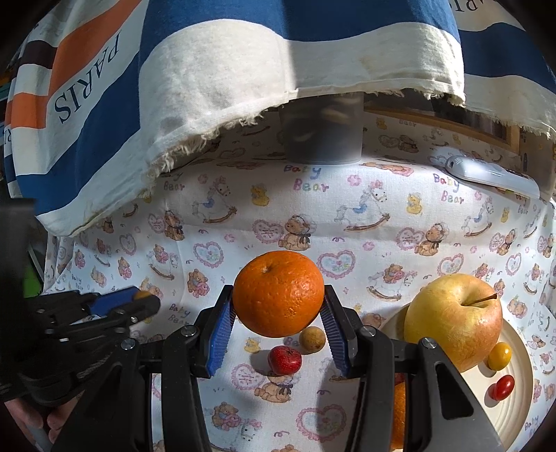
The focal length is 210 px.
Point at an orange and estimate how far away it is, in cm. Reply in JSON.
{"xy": [278, 291], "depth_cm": 9.3}
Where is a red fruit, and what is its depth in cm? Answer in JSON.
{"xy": [284, 360], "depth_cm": 14.3}
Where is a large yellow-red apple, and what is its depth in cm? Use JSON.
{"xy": [448, 311], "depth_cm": 10.1}
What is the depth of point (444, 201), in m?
0.143
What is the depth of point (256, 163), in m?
0.179
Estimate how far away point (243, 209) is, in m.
0.183
